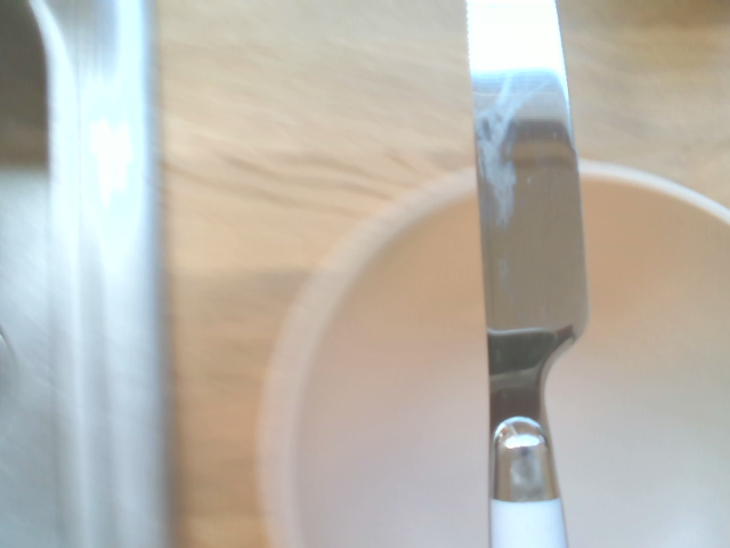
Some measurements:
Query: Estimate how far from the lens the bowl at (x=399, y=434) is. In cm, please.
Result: About 26.7 cm.
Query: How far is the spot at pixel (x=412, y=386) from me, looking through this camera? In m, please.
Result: About 0.269 m.
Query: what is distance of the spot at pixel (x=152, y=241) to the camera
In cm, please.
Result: About 29.5 cm.
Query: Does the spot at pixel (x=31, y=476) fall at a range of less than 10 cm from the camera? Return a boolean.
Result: False
